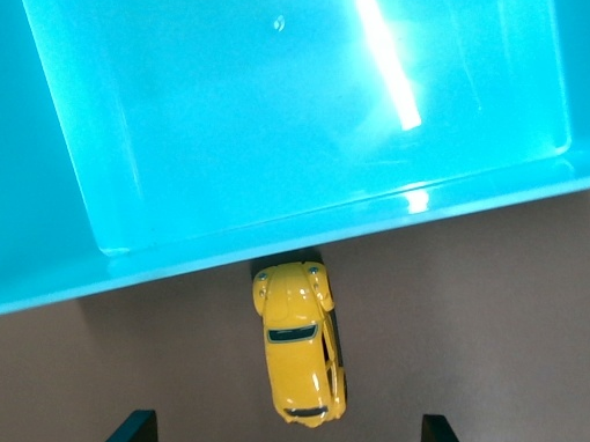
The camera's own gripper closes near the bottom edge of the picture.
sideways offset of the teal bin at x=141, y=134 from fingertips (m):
left 0.101
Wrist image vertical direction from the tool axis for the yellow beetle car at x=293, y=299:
up
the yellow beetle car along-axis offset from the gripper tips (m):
0.107
